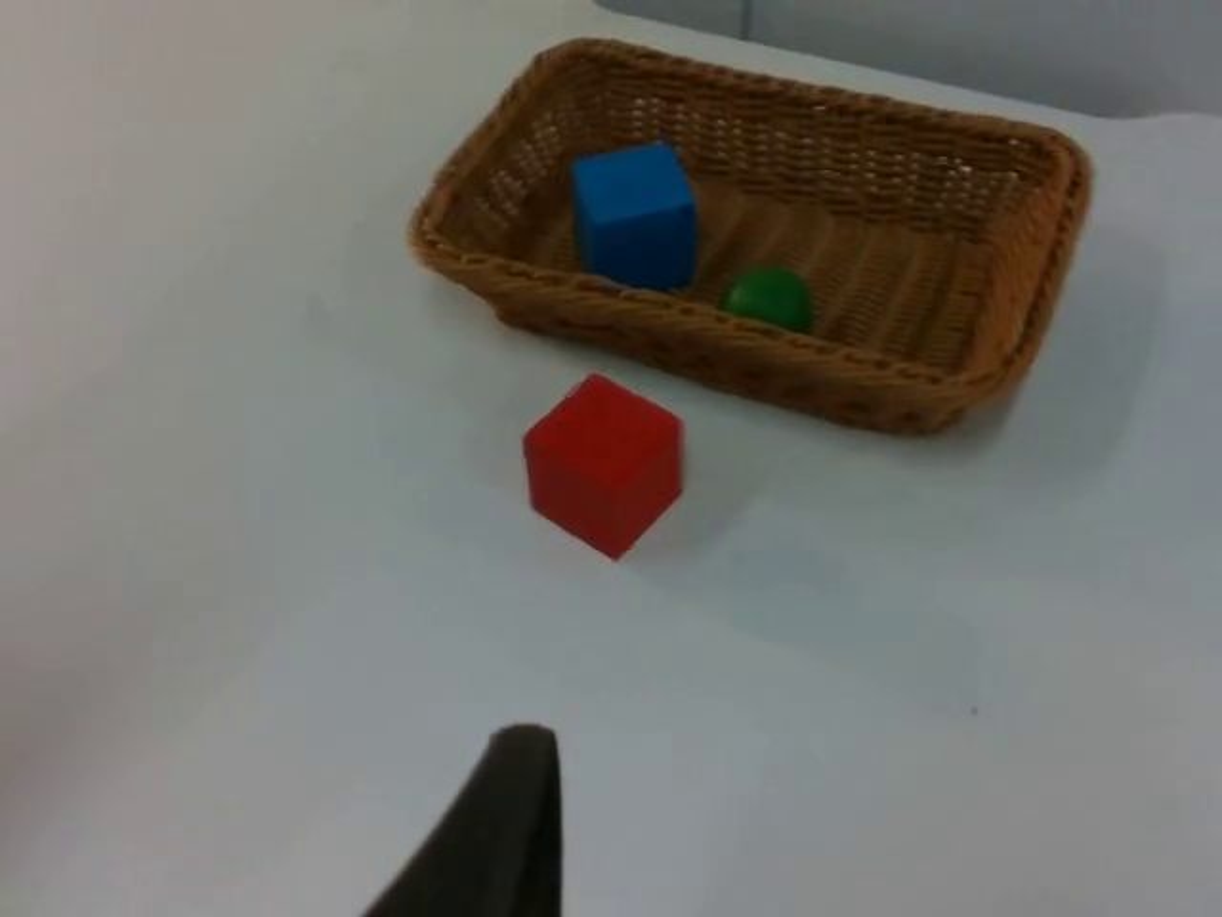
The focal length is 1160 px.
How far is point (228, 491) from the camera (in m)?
0.526
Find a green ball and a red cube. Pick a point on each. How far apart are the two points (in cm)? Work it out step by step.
Green ball: pixel (770, 295), depth ≈ 52.2 cm
Red cube: pixel (604, 457), depth ≈ 46.5 cm
Difference across the image ≈ 10.5 cm
Depth difference = 52.2 - 46.5 = 5.7 cm
Straight-line distance = √(difference across the image² + depth difference²) = √(10.5² + 5.7²) = 11.9 cm
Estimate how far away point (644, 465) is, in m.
0.466
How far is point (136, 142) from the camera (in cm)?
72.1
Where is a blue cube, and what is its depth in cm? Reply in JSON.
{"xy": [634, 201], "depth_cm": 54.2}
